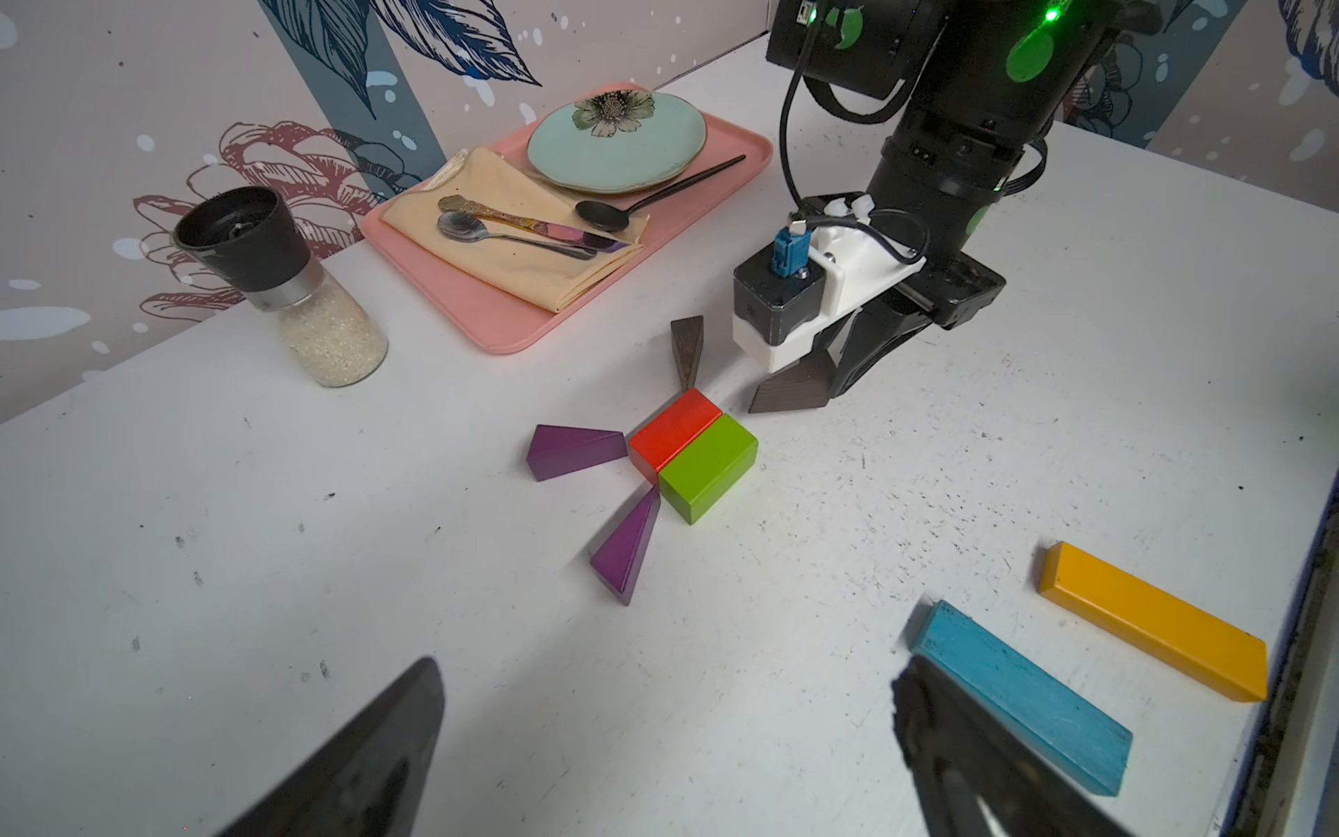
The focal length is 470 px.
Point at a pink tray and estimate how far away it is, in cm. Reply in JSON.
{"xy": [504, 323], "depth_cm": 40.3}
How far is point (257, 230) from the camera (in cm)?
28.4
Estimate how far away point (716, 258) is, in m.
0.440
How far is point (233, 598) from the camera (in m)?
0.293
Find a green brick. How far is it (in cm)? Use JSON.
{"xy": [699, 475], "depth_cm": 28.6}
